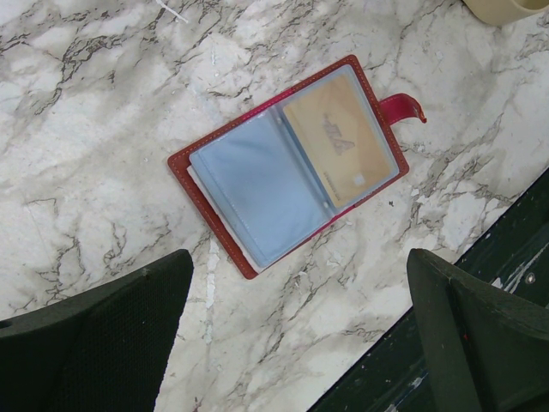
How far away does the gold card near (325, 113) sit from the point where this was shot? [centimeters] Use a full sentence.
The distance between the lens and the gold card near (325, 113) is 27.2 centimeters.
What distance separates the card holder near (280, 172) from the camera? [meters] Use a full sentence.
From the lens, the card holder near (280, 172) is about 0.265 meters away.
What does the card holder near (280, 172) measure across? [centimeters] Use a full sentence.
The card holder near (280, 172) measures 10.0 centimeters across.
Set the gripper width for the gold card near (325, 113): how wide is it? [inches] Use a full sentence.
Side to side, the width of the gold card near (325, 113) is about 2.2 inches.
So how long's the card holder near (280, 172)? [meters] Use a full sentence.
Physically, the card holder near (280, 172) is about 0.170 meters in length.
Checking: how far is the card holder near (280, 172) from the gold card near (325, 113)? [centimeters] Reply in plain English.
Straight-line distance, the card holder near (280, 172) to the gold card near (325, 113): 5.5 centimeters.
